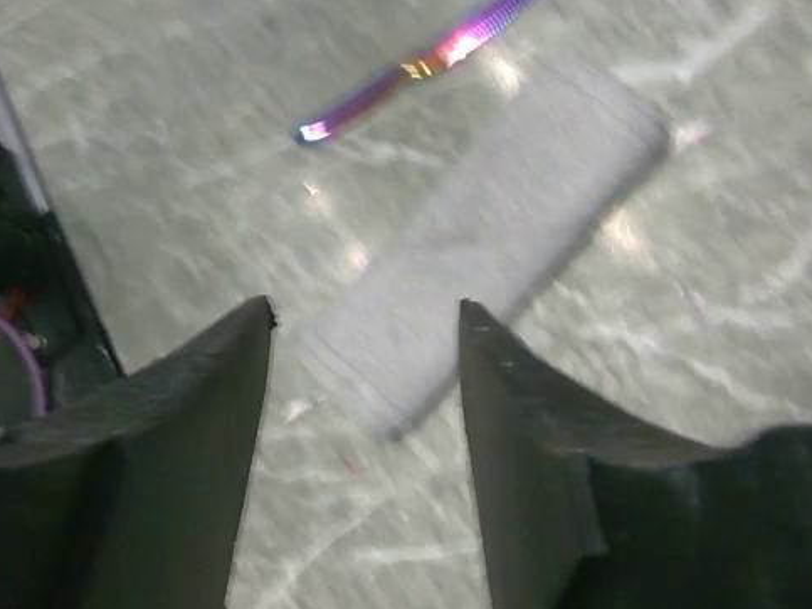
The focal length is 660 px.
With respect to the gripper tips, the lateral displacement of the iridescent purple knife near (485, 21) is 7.0 cm right.
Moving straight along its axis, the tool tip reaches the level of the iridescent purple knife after 31.2 cm.
